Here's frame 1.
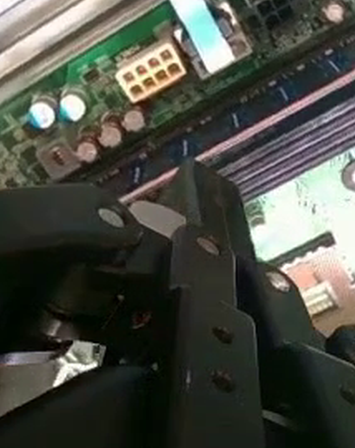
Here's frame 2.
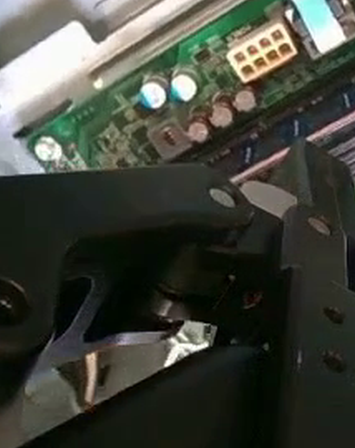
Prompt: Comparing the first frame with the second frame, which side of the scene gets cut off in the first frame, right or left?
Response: Left.

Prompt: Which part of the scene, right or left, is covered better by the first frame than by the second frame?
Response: Right.

